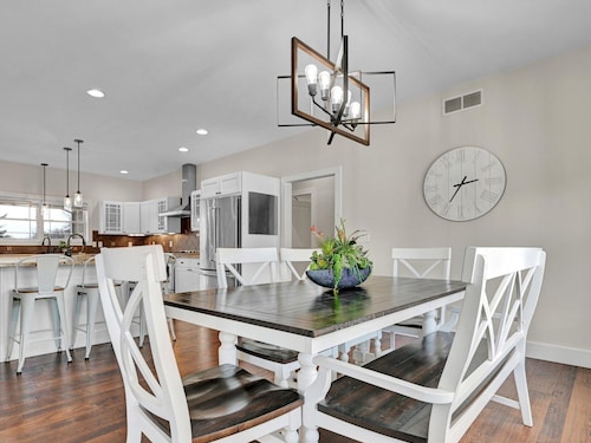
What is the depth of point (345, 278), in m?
1.813
